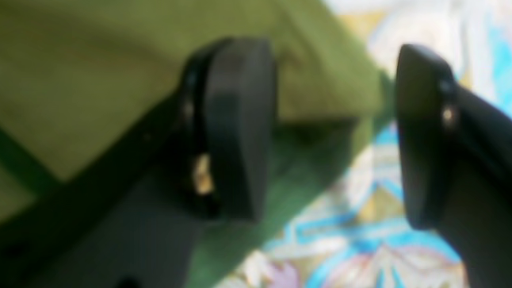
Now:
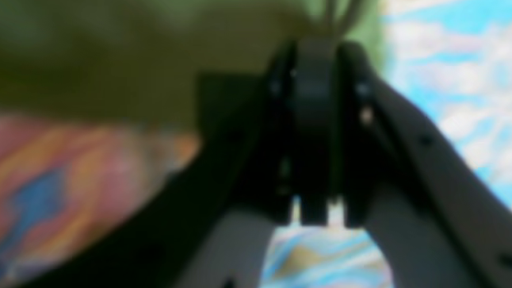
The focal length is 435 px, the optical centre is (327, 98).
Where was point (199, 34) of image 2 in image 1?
out of view
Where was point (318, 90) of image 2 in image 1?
moved
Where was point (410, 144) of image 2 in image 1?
on the gripper
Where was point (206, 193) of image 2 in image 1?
on the gripper
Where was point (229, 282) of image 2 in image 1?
on the gripper
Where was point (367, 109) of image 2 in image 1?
on the gripper
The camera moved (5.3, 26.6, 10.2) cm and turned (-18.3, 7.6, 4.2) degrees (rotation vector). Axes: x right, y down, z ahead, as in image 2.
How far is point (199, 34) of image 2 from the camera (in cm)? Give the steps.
Match in image 1: out of view, so can't triangulate
Depth by eye ~ 13.1 cm
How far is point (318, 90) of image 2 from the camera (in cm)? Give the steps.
Match in image 1: it moved, so can't triangulate
Depth by eye ~ 9.2 cm
